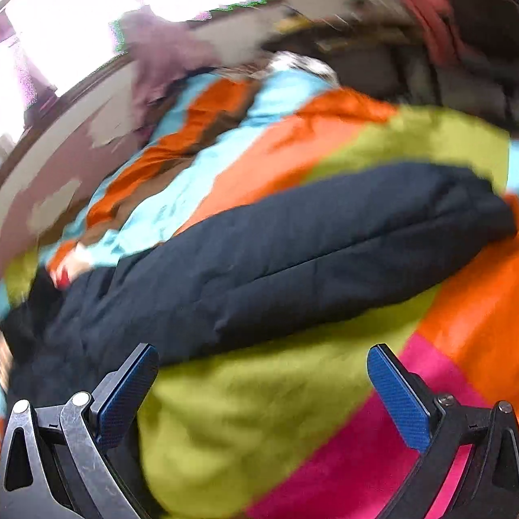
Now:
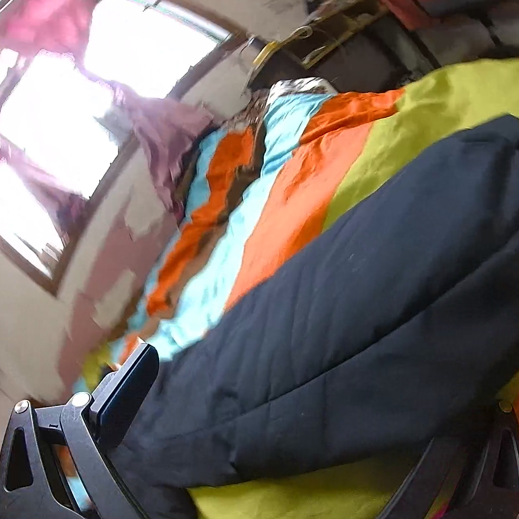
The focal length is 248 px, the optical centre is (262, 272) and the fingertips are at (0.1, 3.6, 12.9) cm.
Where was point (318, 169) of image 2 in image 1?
[305, 139]
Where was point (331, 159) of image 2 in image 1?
[319, 137]
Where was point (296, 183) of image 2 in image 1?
[282, 142]
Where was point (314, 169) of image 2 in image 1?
[302, 138]
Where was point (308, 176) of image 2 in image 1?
[295, 141]
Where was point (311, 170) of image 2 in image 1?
[299, 138]
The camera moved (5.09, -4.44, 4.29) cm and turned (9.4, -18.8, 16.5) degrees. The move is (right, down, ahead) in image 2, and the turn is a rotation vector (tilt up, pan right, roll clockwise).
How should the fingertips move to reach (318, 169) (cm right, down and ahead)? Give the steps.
Match in image 1: (305, 139)
Lens distortion: too large to triangulate
Depth by eye ~ 29.7 cm
Right of the camera ~ 7.2 cm
Down from the camera ~ -13.5 cm
Offset = (right, down, depth) - fingertips = (7.2, -13.5, 29.7) - (0.1, 3.6, 12.9) = (7.1, -17.1, 16.8) cm
Between the fingers? no
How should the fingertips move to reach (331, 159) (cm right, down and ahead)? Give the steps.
Match in image 1: (319, 137)
Lens distortion: too large to triangulate
Depth by eye ~ 28.2 cm
Right of the camera ~ 8.7 cm
Down from the camera ~ -14.3 cm
Offset = (right, down, depth) - fingertips = (8.7, -14.3, 28.2) - (0.1, 3.6, 12.9) = (8.6, -17.9, 15.3) cm
Between the fingers? no
